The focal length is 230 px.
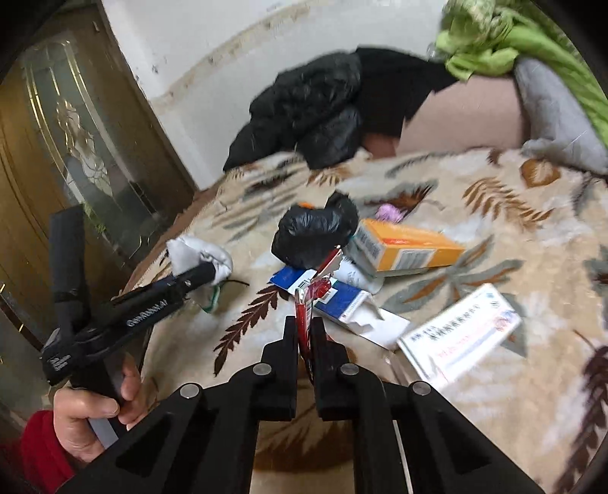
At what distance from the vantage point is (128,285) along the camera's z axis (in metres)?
0.490

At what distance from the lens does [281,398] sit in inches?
2.59

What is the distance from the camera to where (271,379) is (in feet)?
0.237

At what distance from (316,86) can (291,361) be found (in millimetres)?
617

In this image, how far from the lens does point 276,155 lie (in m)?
0.610

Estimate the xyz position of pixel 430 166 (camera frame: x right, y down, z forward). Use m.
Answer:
(0.248, -0.184, 0.367)

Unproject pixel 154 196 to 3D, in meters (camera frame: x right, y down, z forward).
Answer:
(-0.668, -0.303, 0.891)

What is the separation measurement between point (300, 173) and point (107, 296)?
0.868 m

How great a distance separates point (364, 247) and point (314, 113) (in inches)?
17.86

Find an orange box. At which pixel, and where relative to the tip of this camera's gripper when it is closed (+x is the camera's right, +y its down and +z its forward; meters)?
(407, 247), offset (0.083, -0.048, 0.041)

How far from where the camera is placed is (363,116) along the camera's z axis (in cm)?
47.8

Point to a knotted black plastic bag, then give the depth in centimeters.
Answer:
(315, 236), 21.5 centimeters

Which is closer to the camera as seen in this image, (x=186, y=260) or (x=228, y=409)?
(x=228, y=409)

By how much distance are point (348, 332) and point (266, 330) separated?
0.291 ft

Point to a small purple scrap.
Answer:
[388,213]

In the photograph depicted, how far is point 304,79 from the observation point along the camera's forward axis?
0.472 m

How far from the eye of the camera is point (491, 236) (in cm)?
19.9

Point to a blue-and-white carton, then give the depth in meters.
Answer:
(334, 300), 0.199 meters

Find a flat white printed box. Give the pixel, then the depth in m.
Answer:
(460, 334), 0.138 m

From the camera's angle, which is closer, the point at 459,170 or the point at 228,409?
the point at 228,409

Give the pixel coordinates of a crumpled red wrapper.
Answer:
(308, 304)

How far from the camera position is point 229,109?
826 mm

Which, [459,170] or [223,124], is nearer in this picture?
[459,170]
